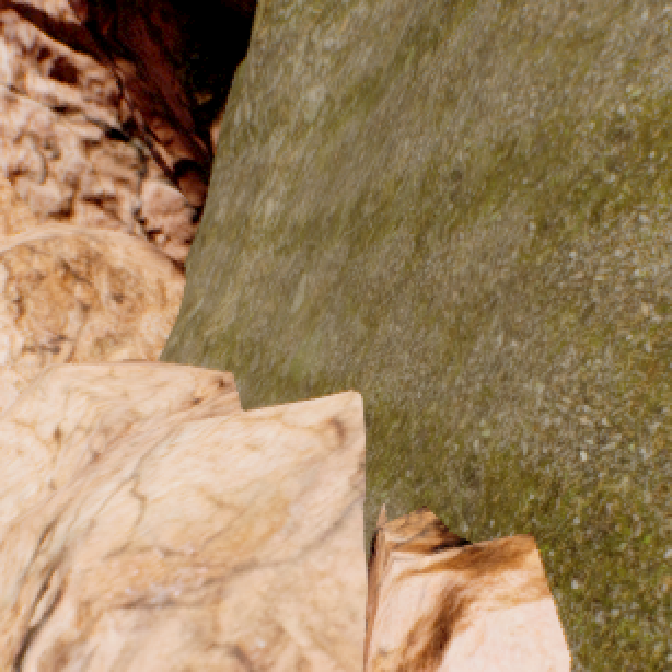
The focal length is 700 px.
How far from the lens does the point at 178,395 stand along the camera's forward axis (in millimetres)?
16363

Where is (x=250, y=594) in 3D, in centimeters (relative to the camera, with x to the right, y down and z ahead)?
(-94, 285, 742)

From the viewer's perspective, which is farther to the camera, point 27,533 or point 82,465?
point 82,465

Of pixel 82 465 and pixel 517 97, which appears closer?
pixel 517 97

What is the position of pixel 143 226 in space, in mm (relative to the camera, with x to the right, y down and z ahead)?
(-14375, -7711, 57503)

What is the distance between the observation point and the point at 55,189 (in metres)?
60.4

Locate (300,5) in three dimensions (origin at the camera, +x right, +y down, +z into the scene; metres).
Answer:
(-0.85, -9.18, 22.46)

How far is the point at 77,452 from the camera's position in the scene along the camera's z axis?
1516cm

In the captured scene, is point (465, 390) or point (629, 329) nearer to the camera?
point (629, 329)

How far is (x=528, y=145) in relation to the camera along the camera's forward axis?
758cm

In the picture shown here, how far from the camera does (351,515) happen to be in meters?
7.76

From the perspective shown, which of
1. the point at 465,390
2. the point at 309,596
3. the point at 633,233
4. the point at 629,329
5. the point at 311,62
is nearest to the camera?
the point at 629,329

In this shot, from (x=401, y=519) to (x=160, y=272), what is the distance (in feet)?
83.3

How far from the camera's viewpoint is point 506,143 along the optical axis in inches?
319

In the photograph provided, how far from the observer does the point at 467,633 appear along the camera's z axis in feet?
14.8

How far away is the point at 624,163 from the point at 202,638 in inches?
241

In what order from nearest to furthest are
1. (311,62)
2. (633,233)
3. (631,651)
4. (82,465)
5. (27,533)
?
(631,651) < (633,233) < (27,533) < (82,465) < (311,62)

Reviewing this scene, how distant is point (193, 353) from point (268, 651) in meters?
15.0

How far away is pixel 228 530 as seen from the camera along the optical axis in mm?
8370

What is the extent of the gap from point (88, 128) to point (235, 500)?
52877 millimetres

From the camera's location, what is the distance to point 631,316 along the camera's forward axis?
493 centimetres

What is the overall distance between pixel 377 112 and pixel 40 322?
16.2 metres

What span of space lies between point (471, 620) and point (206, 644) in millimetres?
3679
